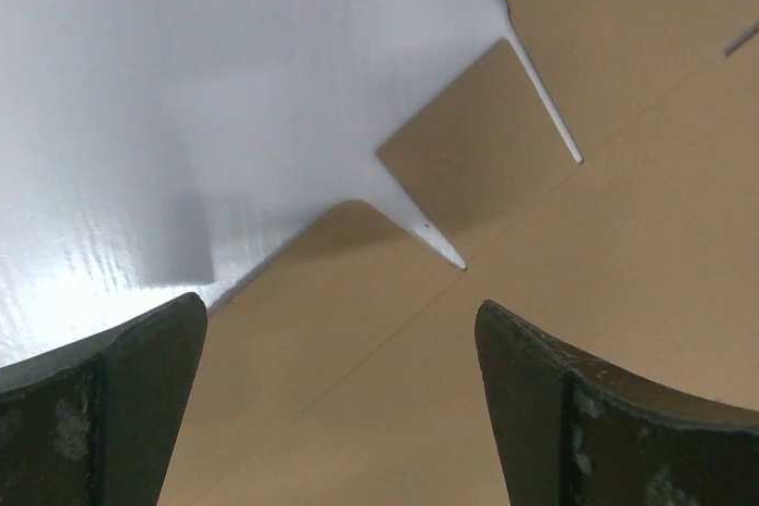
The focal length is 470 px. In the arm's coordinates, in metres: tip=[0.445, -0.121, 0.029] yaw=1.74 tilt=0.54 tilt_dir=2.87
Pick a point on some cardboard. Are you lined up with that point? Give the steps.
Cardboard: pixel (594, 235)
Spot straight below the gripper: (326, 274)
Error right in the picture ≈ 0.109 m
Error up in the picture ≈ 0.008 m
Picture right, in the arm's axes = (cos(yaw), sin(yaw)) = (cos(1.74), sin(1.74)) = (-0.168, 0.986)
Picture up, in the arm's axes = (-sin(yaw), cos(yaw)) = (-0.986, -0.168)
Move = error right * picture right + error up * picture up = 0.109 * (-0.168, 0.986) + 0.008 * (-0.986, -0.168) = (-0.026, 0.106) m
Target = tip + move = (0.445, -0.121) + (-0.026, 0.106) = (0.419, -0.015) m
Distance to move = sqrt((-0.026)^2 + 0.106^2) = 0.109 m
Lined up (within 0.02 m)? 0.109 >= 0.02, so no
